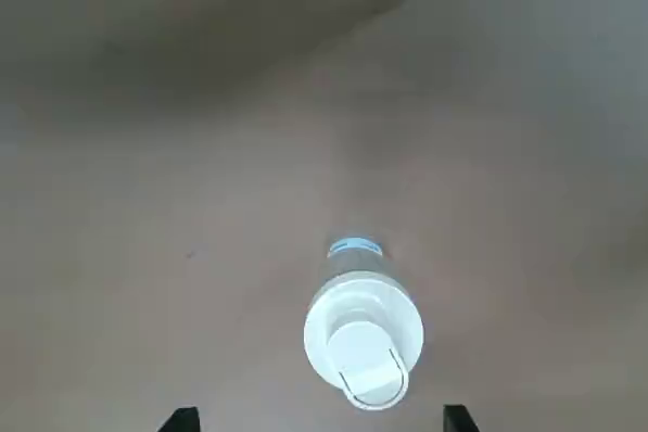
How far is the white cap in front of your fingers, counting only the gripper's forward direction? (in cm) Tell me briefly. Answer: Something like 1.9 cm.
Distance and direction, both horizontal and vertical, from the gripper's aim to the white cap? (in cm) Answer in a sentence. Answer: Jog 1.4 cm right and 2.6 cm up.
